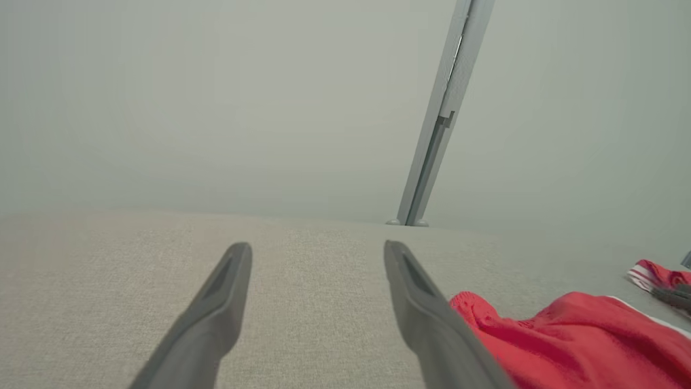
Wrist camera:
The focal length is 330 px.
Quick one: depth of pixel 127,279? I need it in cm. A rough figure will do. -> 28 cm.
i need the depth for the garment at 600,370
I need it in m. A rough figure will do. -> 0.21 m.
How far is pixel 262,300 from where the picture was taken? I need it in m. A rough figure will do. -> 0.28 m.
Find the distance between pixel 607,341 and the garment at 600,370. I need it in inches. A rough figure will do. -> 1 in.
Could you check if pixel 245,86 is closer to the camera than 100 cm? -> Yes.
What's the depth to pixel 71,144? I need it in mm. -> 587 mm.
